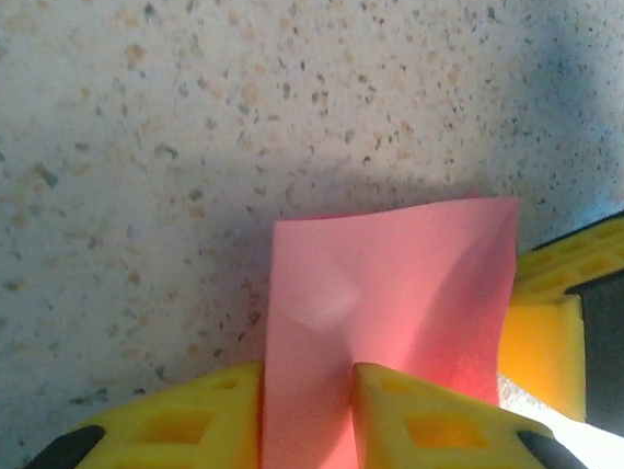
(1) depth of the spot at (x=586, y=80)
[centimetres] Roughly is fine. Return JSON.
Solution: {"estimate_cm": 16}
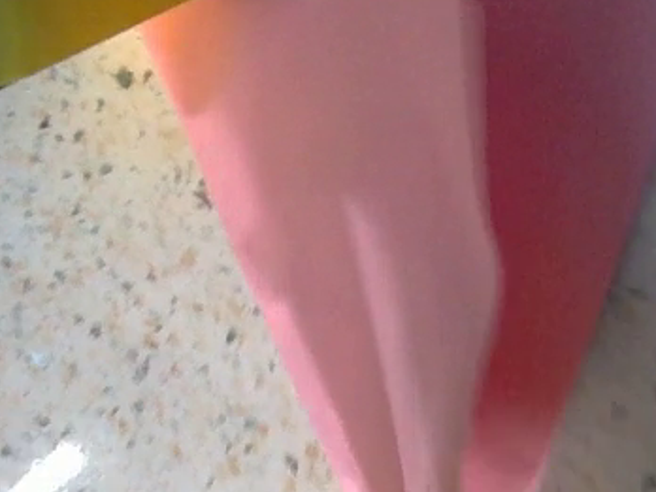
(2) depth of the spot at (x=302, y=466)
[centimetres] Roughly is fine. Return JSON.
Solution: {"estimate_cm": 12}
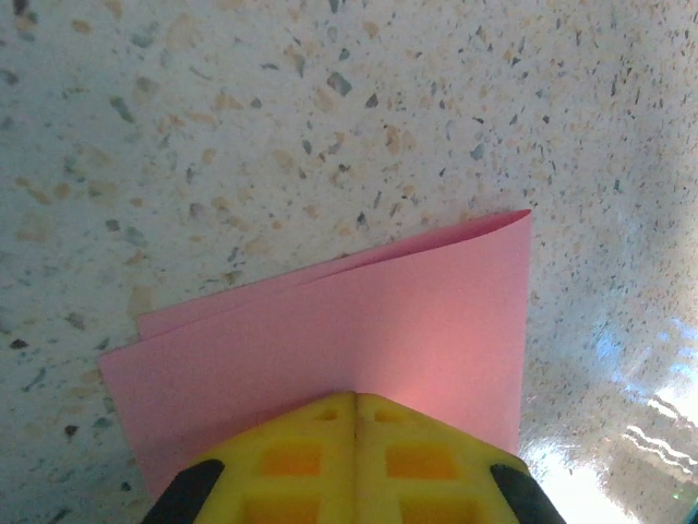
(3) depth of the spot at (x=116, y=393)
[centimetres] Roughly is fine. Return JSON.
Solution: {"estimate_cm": 7}
